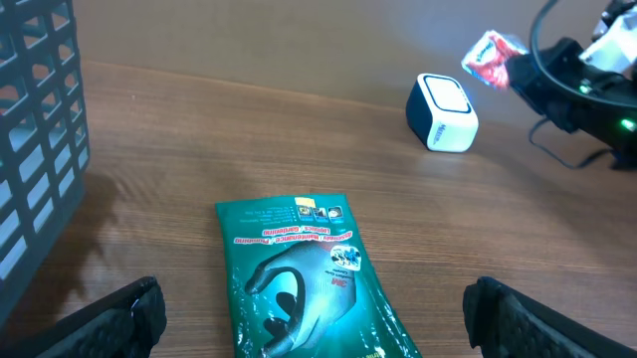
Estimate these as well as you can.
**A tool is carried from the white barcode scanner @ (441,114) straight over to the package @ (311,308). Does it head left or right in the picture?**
left

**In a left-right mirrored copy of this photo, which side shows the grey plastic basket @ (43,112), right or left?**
right

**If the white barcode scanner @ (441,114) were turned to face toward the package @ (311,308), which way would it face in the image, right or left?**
left

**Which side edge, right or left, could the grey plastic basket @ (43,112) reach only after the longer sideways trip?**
right

